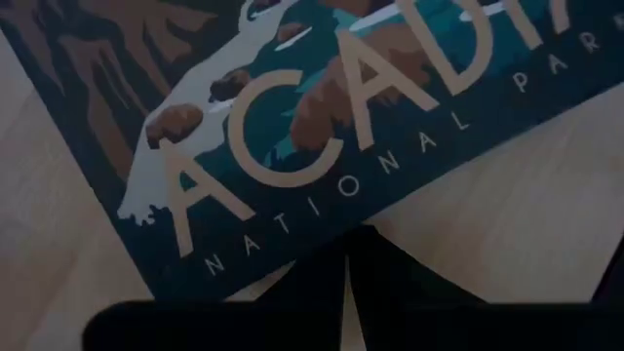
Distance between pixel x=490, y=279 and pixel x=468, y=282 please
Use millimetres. Somewhere around 7 mm.
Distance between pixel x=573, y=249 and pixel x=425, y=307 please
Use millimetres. Somewhere around 82 mm.
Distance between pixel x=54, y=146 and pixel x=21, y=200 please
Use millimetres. Somewhere around 20 mm.
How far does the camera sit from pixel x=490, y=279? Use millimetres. 100 mm.
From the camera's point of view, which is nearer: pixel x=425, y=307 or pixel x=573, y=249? The closer one is pixel x=425, y=307.
